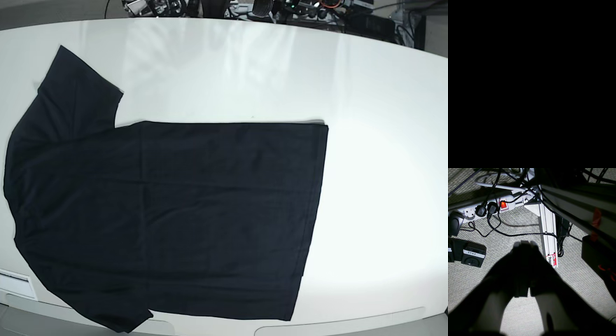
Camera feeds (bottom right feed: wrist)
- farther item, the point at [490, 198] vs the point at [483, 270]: the point at [483, 270]
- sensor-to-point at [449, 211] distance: 435 mm
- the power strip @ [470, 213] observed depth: 444 mm
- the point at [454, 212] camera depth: 434 mm
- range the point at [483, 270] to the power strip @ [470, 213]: 337 mm
